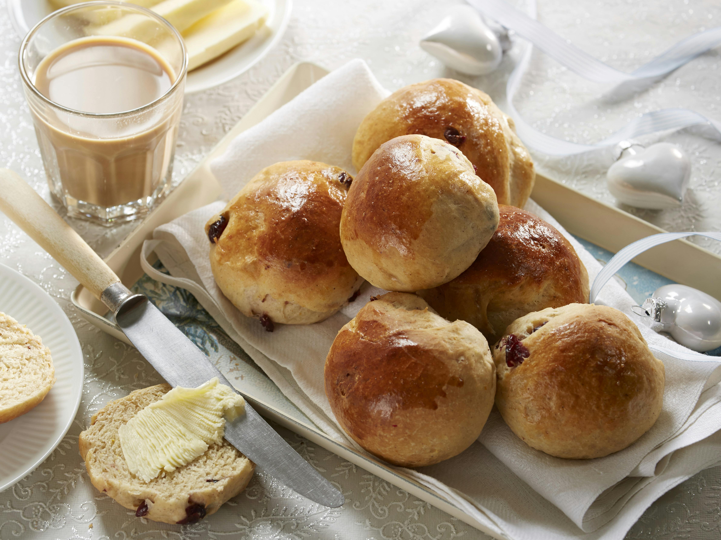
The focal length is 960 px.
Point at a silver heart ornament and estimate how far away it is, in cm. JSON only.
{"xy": [467, 42], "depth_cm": 57.8}
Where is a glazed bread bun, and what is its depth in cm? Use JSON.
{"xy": [453, 127], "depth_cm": 45.0}
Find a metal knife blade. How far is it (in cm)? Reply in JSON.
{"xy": [238, 430], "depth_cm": 40.7}
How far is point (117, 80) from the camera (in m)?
0.463
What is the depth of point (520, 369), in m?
0.390
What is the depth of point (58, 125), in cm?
44.5
